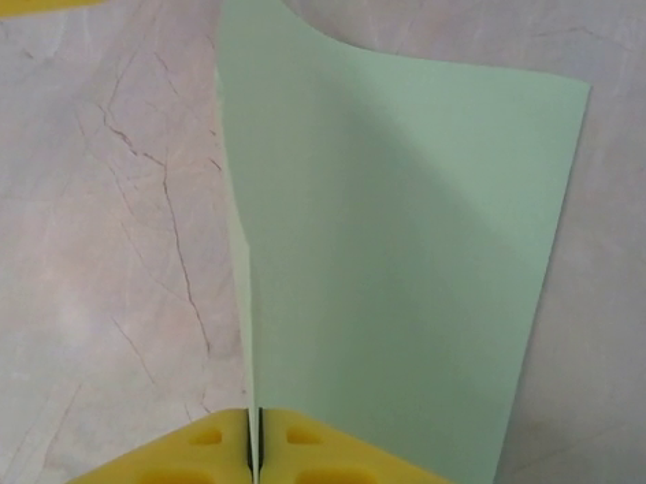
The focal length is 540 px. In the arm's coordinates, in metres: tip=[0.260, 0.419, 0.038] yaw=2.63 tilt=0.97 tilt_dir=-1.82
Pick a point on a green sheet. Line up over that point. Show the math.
Green sheet: at (398, 181)
Where the gripper would land: (299, 451)
Offset right in the image ~ 0.028 m
Offset up in the image ~ 0.058 m
Image right, in the arm's axes = (cos(yaw), sin(yaw)) = (cos(2.63), sin(2.63)) = (-0.872, 0.490)
Image up, in the arm's axes = (-sin(yaw), cos(yaw)) = (-0.490, -0.872)
Move = offset right * image right + offset up * image up = 0.028 * (-0.872, 0.490) + 0.058 * (-0.490, -0.872) = (-0.053, -0.037) m
New position = tip + move = (0.260, 0.419) + (-0.053, -0.037) = (0.207, 0.382) m
Distance to move = sqrt((-0.053)**2 + (-0.037)**2) = 0.065 m
Lined up already (within 0.02 m)? 0.065 >= 0.02, so no
